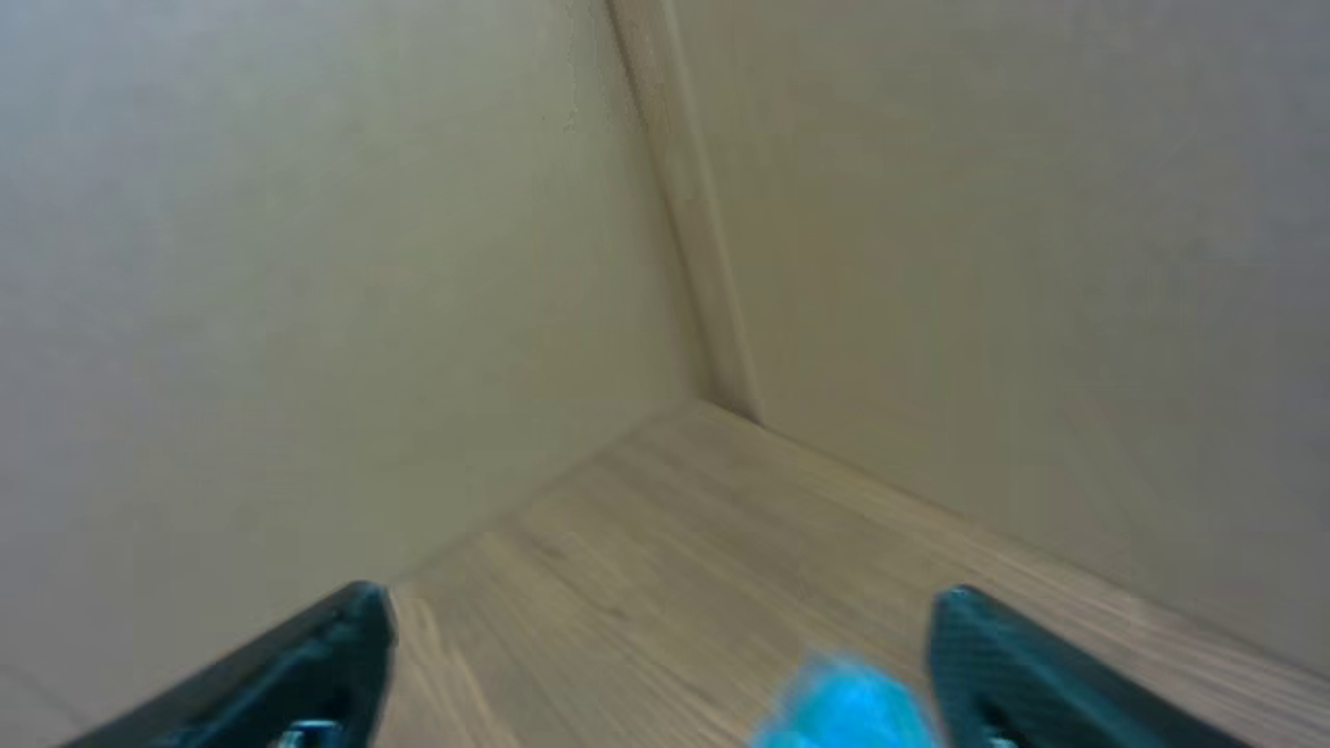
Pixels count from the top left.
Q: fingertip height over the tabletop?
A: 34.9 cm.
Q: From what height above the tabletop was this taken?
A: 42.2 cm.
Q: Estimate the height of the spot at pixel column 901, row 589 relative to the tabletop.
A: 0.0 cm.
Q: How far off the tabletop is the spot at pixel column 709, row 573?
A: 0.0 cm.
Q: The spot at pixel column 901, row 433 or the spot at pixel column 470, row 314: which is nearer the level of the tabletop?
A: The spot at pixel column 901, row 433.
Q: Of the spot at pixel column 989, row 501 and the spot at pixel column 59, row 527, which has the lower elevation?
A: The spot at pixel column 989, row 501.
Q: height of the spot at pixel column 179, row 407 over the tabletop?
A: 24.7 cm.
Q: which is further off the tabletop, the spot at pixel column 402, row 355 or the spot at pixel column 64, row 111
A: The spot at pixel column 64, row 111.
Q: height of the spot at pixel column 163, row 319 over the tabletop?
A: 31.4 cm.
